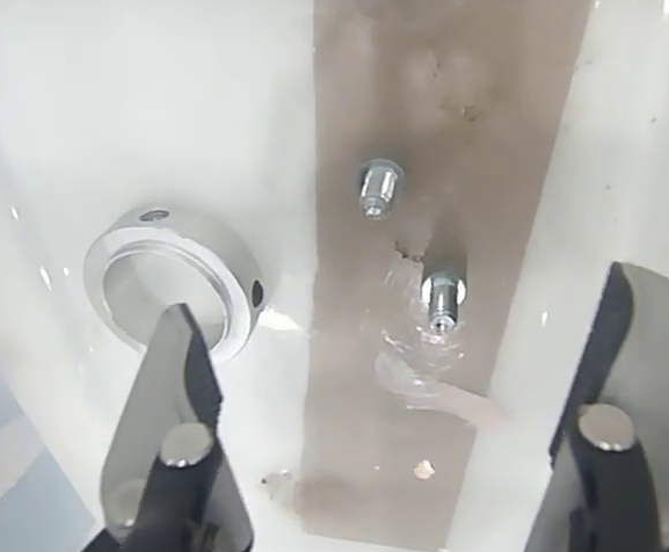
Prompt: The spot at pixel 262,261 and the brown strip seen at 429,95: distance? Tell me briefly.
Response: Straight line: 6.7 centimeters.

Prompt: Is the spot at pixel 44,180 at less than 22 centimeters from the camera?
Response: Yes

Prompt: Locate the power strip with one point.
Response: This photo doesn't show any power strip.

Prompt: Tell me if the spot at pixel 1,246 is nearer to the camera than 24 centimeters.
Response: Yes

